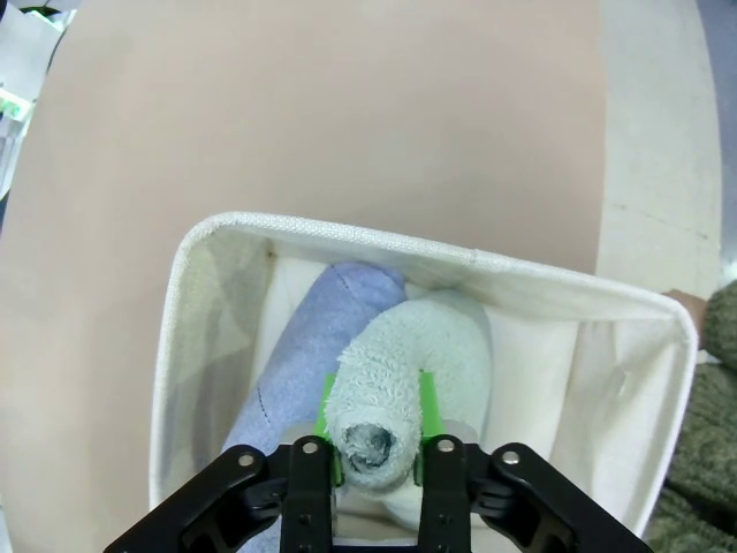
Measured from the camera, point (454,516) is 7.9 cm away.
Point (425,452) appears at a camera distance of 10.2 cm.
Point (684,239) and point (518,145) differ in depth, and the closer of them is point (518,145).
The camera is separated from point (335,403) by 11.5 cm.
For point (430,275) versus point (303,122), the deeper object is point (303,122).
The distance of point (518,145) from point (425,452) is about 29.6 cm.
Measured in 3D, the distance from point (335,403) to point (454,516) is 4.8 cm.
